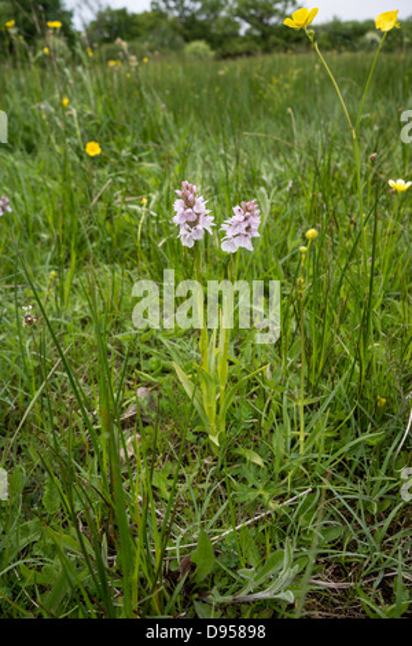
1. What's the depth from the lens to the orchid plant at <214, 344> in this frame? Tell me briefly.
Looks like 444 millimetres.
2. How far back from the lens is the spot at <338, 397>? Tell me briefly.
Close to 455 millimetres.
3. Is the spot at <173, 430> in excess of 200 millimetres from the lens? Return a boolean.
True
